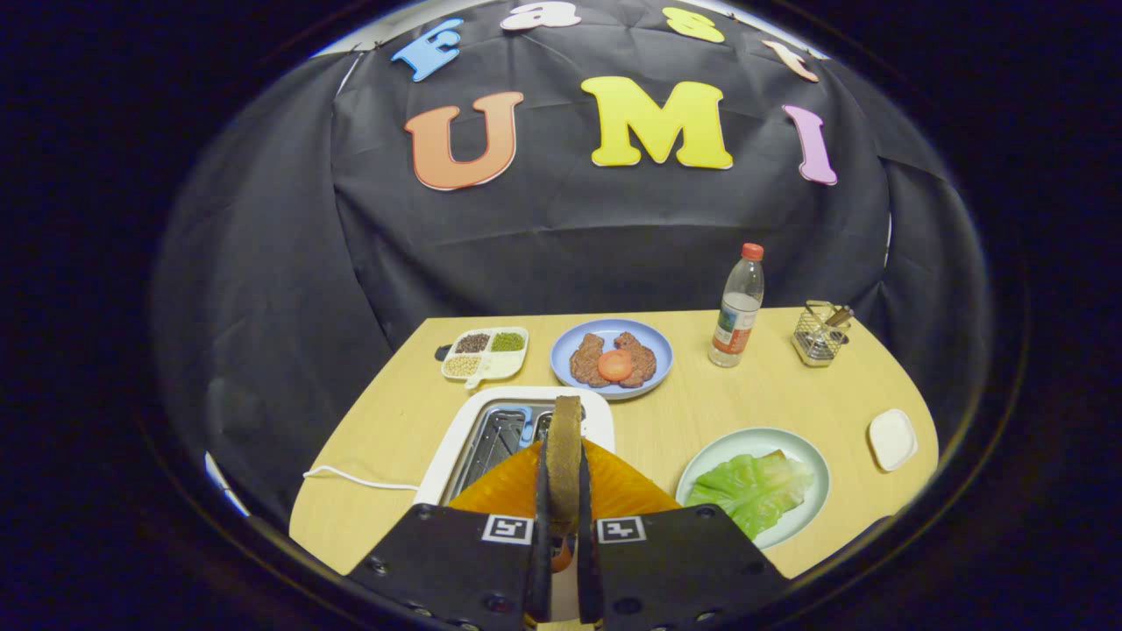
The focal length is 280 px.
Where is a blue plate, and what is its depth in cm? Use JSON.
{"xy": [609, 327], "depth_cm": 55.5}
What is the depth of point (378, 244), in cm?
64.6
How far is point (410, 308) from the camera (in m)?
0.77
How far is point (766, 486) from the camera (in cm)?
18.9
